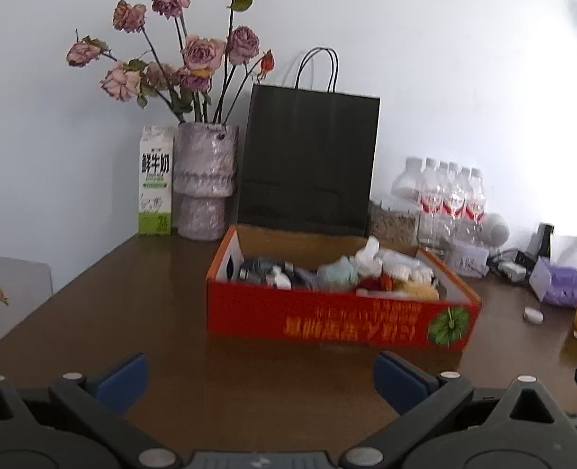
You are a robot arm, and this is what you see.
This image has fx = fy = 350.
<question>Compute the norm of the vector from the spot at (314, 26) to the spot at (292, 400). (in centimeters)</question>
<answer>~74.1 cm</answer>
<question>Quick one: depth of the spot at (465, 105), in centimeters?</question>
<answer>Somewhere near 73.7 cm.</answer>
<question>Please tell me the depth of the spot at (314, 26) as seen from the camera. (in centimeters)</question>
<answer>I'd say 70.0 cm.</answer>
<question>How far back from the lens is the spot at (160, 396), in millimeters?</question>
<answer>The depth is 278 mm.</answer>
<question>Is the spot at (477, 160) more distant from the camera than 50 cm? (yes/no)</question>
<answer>yes</answer>
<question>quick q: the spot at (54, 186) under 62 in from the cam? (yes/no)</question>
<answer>yes</answer>
